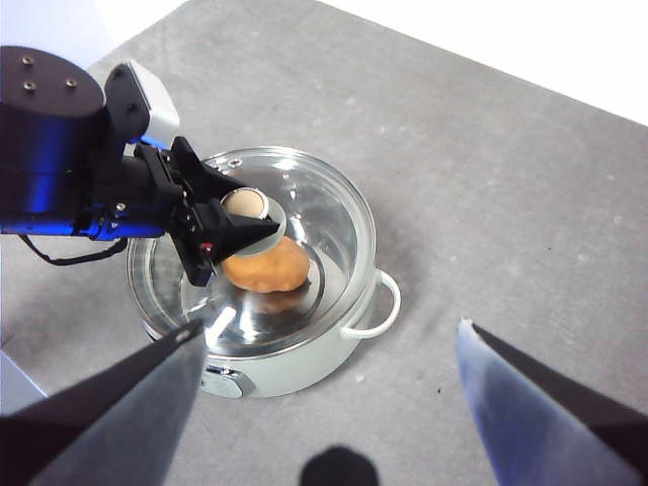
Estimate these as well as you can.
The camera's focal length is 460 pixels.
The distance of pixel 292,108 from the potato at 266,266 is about 0.36 m.
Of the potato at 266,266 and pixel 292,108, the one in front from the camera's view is the potato at 266,266.
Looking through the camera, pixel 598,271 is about 0.56 m away.
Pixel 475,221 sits 0.61 m from the camera.
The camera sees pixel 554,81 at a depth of 0.73 m.
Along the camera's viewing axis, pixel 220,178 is 0.39 m out.
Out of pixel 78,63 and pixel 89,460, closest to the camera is pixel 89,460.
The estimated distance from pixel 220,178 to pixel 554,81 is 0.59 m.
